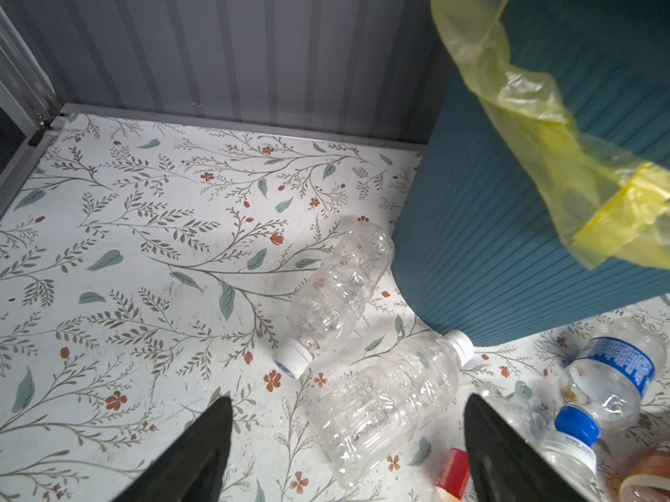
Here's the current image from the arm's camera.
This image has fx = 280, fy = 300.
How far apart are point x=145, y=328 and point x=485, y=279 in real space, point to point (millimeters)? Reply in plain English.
Measured point to point, point x=145, y=328 and point x=485, y=279 are 308 millimeters apart.
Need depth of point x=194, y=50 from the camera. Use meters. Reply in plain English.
In camera coordinates, point x=194, y=50 has a depth of 0.385 meters.
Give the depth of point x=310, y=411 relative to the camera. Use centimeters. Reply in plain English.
The distance from the camera to point x=310, y=411 is 25.9 centimeters.
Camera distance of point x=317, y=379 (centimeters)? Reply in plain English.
From the viewpoint of this photo, point x=317, y=379 is 27.5 centimeters away.
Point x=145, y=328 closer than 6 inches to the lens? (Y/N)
N
